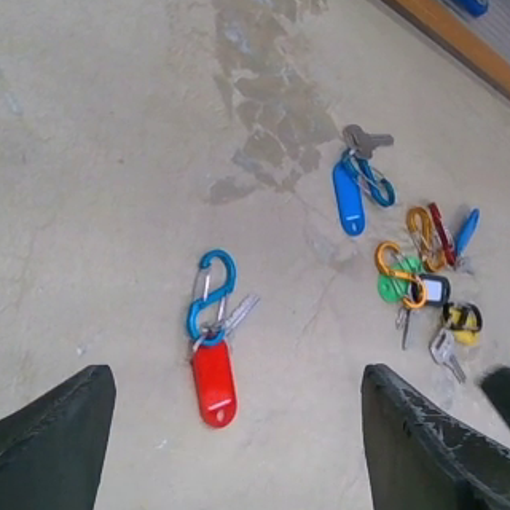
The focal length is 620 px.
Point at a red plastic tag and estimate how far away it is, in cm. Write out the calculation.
Position in the image: (211, 364)
Edge pixels: (208, 348), (222, 427)
Apparent size = sqrt((222 - 208)^2 + (427 - 348)^2) = 80 px
Real size: about 4.1 cm
Depth = focal length * real size / apparent size = 620 * 4.1 / 80 = 31.8 cm
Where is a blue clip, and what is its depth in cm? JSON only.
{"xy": [215, 297], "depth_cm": 32.1}
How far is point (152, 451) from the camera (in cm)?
29.3
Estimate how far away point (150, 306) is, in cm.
29.8
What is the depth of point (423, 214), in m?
0.451
